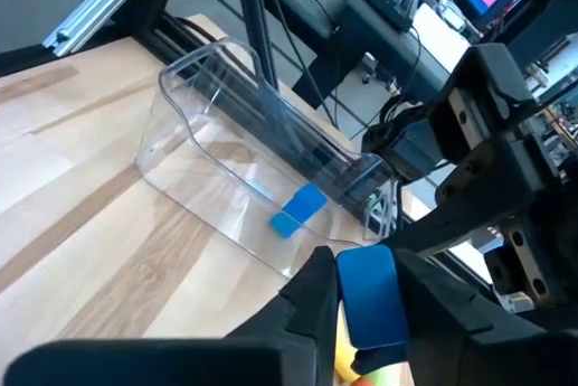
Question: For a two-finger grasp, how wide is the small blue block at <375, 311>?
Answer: To fit around the small blue block at <375, 311>, the fingers should spread 0.6 inches.

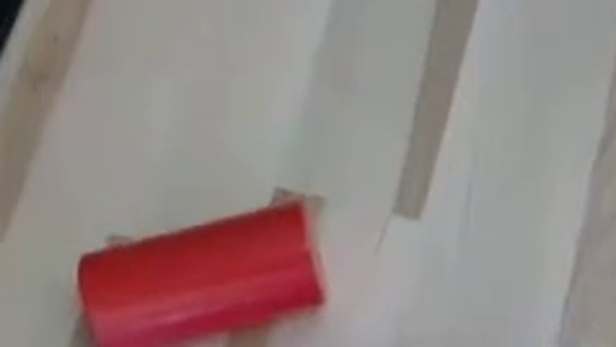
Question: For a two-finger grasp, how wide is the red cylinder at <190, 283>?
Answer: To fit around the red cylinder at <190, 283>, the fingers should spread 1.1 inches.

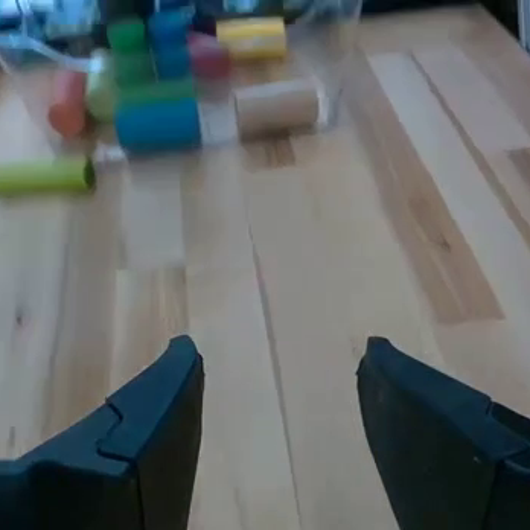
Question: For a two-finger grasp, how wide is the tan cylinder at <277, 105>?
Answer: To fit around the tan cylinder at <277, 105>, the fingers should spread 1.5 inches.

